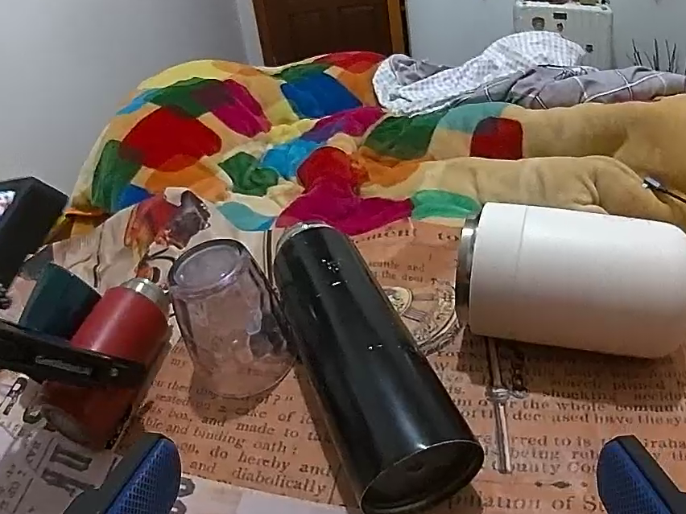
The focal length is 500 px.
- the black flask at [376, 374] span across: 5.8 cm
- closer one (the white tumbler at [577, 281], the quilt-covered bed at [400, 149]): The white tumbler
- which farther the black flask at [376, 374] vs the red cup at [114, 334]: The red cup
